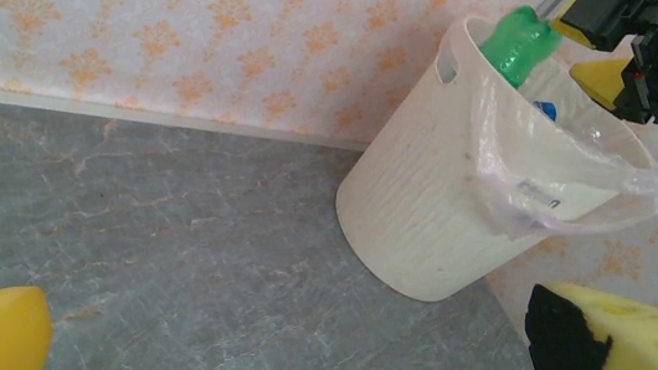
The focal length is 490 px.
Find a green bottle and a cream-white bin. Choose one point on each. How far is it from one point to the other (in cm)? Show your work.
Green bottle: pixel (523, 40), depth: about 52.0 cm
Cream-white bin: pixel (415, 220), depth: about 55.3 cm
Gap in the image plane: about 22.6 cm
Depth gap = 55.3 - 52.0 = 3.3 cm
Total distance = sqrt(gap in the image plane^2 + depth gap^2) = sqrt(22.6^2 + 3.3^2) = 22.8 cm
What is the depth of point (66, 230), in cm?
47.0
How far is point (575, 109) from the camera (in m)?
0.643
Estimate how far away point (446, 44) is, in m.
0.565
